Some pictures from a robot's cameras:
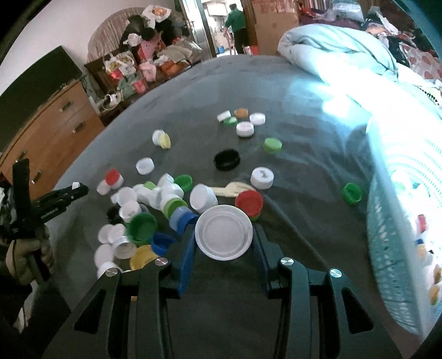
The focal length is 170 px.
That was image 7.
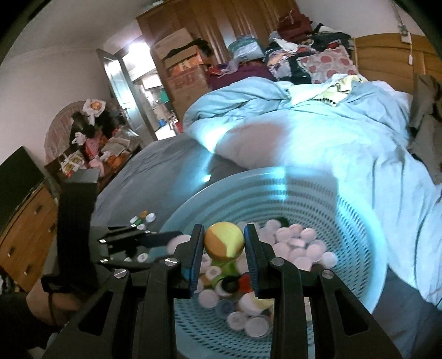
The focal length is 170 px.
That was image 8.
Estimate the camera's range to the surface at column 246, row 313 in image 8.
roughly 0.198 m
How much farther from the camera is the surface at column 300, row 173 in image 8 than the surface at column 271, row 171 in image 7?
0.069 m
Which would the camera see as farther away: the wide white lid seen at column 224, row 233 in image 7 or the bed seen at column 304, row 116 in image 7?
the bed
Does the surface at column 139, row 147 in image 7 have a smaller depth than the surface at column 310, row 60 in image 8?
yes
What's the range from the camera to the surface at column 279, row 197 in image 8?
roughly 0.344 m
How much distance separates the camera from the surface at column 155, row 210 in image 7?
roughly 0.218 m
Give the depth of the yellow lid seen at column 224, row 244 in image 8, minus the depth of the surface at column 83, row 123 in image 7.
-0.701 m
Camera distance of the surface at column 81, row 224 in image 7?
roughly 0.232 m
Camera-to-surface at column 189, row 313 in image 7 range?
roughly 0.134 m
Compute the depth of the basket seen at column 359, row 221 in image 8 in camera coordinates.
roughly 0.187 m
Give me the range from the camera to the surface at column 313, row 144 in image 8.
roughly 0.399 m
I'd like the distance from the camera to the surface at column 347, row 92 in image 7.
roughly 0.368 m
